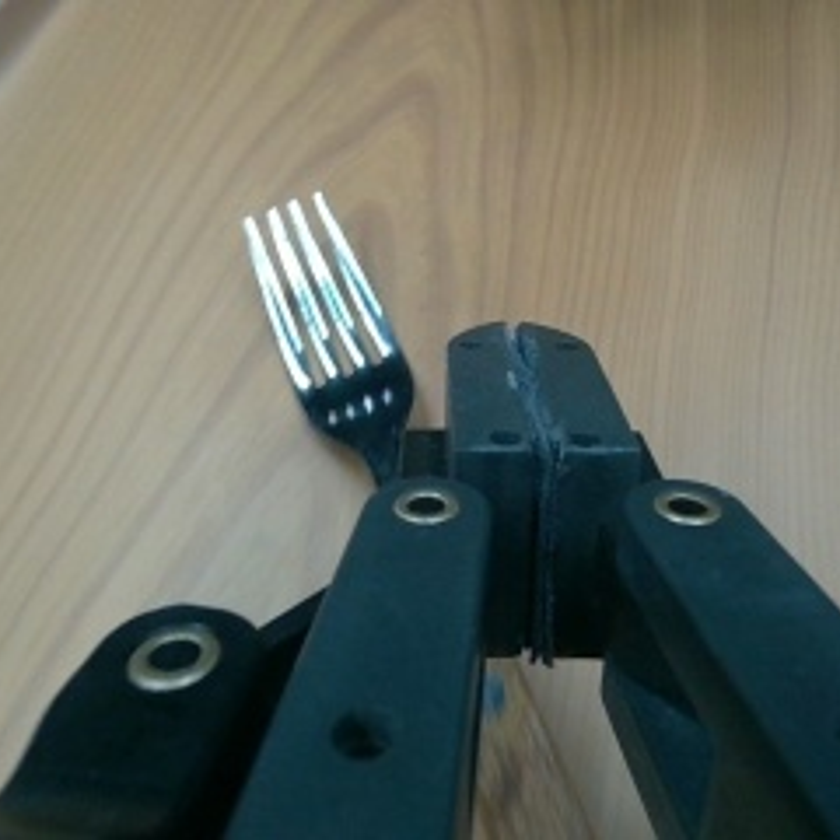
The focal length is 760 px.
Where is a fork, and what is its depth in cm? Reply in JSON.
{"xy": [344, 365], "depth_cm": 15.8}
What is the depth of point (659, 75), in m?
0.203
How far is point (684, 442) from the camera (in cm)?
14.8
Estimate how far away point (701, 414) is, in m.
0.151
